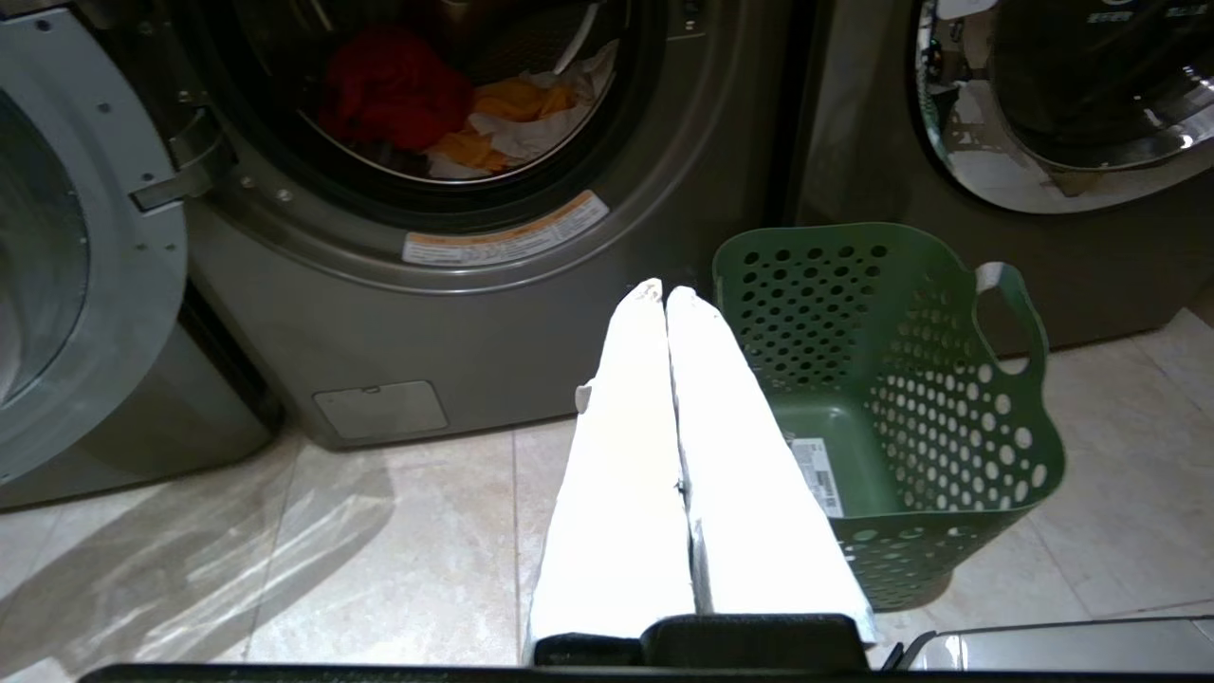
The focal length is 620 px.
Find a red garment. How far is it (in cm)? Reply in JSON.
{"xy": [398, 101], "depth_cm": 90.2}
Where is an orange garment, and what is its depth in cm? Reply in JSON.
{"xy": [512, 98], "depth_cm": 98.4}
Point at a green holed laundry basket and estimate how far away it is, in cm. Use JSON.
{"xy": [845, 297], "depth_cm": 80.8}
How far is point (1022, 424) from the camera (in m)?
0.572
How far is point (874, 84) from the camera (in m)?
0.624
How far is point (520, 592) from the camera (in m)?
0.777
